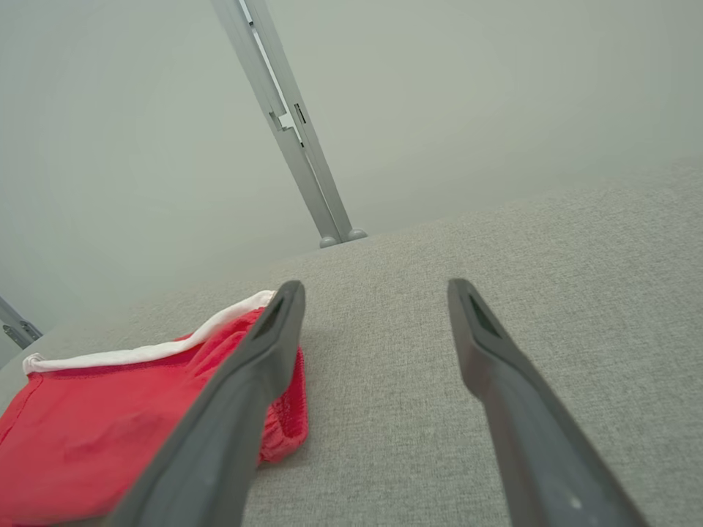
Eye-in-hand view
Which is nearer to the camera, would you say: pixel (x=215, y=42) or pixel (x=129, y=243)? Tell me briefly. That would be pixel (x=215, y=42).
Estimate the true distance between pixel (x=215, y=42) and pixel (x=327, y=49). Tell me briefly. About 18.8cm apart.
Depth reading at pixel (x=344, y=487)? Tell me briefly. Roughly 18.8cm from the viewpoint.
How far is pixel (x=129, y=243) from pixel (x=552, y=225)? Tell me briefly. About 88.2cm, straight-line.
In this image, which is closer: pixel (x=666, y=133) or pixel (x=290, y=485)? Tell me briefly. Pixel (x=290, y=485) is in front.
